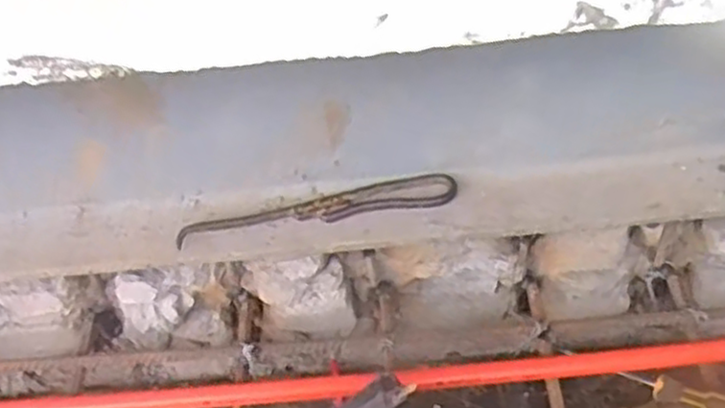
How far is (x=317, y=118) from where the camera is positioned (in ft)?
2.222

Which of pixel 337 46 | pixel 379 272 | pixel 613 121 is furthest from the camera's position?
pixel 379 272

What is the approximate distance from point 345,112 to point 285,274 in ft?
0.708

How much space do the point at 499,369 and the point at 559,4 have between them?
0.387 meters

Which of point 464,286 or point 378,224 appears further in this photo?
point 464,286

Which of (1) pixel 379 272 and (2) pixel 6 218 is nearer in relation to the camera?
(2) pixel 6 218

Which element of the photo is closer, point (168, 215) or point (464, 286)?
point (168, 215)

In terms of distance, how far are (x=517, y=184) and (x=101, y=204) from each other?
40.7 centimetres

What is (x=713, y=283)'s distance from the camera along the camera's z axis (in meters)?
0.838

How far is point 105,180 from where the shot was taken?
729 mm

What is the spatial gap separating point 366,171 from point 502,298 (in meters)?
0.248

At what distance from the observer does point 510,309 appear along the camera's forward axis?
2.855 feet

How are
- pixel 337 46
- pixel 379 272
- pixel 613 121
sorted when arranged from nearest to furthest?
pixel 337 46, pixel 613 121, pixel 379 272

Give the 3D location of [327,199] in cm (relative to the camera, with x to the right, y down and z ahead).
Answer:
(-3.4, -0.5, 73.2)

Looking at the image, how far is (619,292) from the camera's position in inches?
32.40

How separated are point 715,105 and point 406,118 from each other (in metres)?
0.290

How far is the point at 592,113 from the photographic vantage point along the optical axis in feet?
2.273

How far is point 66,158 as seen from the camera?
0.711 meters

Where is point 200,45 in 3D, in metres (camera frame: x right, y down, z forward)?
(-0.104, -0.101, 0.482)

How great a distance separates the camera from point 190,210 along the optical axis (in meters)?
0.749

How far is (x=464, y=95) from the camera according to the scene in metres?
0.664

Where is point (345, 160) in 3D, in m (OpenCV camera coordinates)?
(-0.016, -0.041, 0.720)

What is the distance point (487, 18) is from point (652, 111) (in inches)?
11.54
